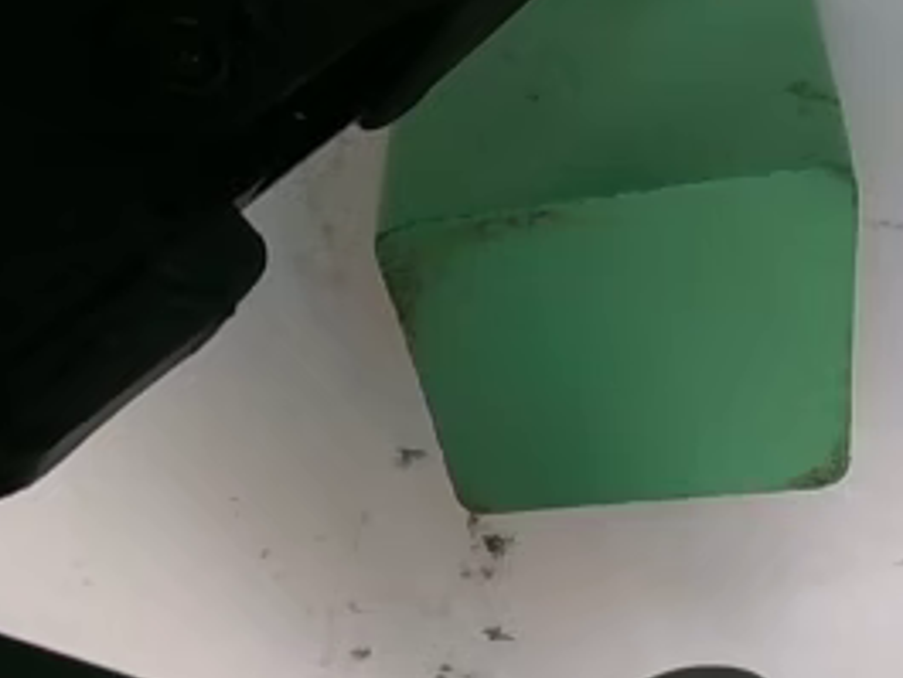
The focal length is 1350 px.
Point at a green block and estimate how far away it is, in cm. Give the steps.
Pixel: (635, 223)
Edge pixels: (382, 269), (856, 190)
Span in the image = √((856 - 382)² + (269 - 190)²) = 481 px
True span ≈ 4.6 cm
Depth = focal length × true span / span in the image = 1350 × 4.6 / 481 = 12.9 cm
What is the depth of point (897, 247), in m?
0.189
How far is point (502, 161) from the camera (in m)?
0.133
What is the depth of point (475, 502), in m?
0.160
